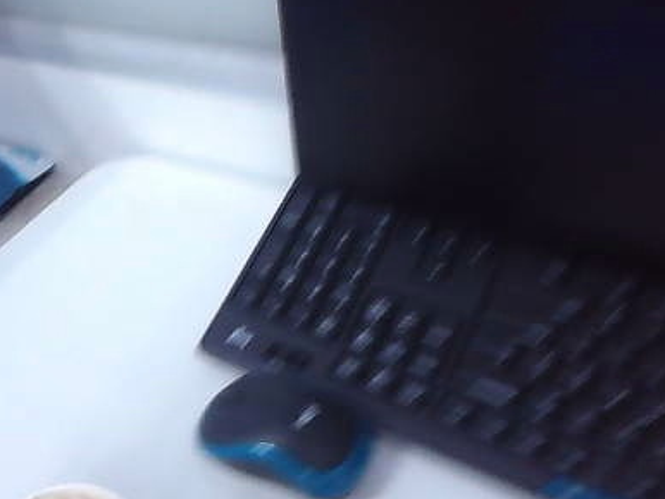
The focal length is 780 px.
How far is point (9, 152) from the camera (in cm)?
76.8
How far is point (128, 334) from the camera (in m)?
0.516
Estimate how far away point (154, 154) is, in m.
0.683
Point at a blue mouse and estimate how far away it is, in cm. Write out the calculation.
Position in the image: (269, 425)
Endpoints: (216, 397), (362, 470)
Size in the image = sqrt((362 - 216)^2 + (470 - 397)^2) = 163 px
Actual size: about 9.0 cm
Depth = focal length * actual size / size in the image = 780 * 9.0 / 163 = 43.1 cm
